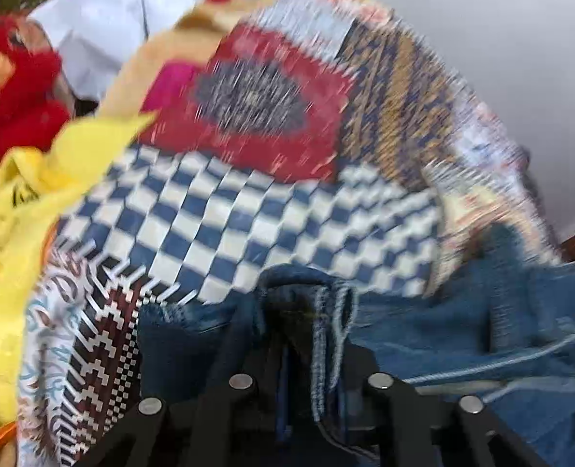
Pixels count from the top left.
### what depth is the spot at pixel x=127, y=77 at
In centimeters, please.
23.2 cm

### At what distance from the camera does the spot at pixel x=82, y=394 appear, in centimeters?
11.3 cm

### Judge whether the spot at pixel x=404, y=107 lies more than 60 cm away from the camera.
no

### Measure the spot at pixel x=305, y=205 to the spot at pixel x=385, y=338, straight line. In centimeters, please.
9.4 cm

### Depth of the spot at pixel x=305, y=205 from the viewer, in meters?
0.185 m

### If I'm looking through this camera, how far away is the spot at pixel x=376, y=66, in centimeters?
33.2 cm

